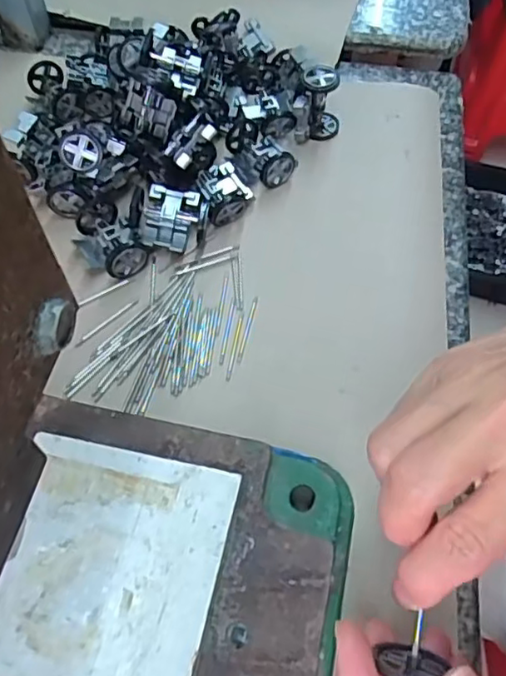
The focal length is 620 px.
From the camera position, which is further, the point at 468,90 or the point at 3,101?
the point at 468,90

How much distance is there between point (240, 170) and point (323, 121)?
7.8 cm

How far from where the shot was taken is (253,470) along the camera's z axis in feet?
0.937

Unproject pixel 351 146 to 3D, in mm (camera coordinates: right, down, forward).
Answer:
(73, -142, 440)

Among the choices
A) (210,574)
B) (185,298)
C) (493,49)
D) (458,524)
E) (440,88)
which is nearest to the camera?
(458,524)

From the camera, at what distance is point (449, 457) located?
0.637ft

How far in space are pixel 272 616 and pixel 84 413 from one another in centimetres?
12.3

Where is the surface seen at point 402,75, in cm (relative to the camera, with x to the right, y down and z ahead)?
(12.3, -21.7, 48.1)

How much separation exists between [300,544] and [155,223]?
0.705ft

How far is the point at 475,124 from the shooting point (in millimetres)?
1273

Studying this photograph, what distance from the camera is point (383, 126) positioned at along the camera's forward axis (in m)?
0.446

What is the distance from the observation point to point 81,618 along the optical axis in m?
0.248

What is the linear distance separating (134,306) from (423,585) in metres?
0.232

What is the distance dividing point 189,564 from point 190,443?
5.5 centimetres

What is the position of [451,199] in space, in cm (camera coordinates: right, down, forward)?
(13.9, -9.7, 41.5)

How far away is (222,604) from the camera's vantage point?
0.852ft

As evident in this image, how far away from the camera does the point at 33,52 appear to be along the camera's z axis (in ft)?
1.650

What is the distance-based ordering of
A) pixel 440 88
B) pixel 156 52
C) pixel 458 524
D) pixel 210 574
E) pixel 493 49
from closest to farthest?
pixel 458 524 → pixel 210 574 → pixel 156 52 → pixel 440 88 → pixel 493 49

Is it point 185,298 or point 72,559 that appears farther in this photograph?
point 185,298

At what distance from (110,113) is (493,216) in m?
0.992

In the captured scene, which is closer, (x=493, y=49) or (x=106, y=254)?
(x=106, y=254)

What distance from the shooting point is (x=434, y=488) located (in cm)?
19.3

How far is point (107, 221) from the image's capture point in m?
0.399
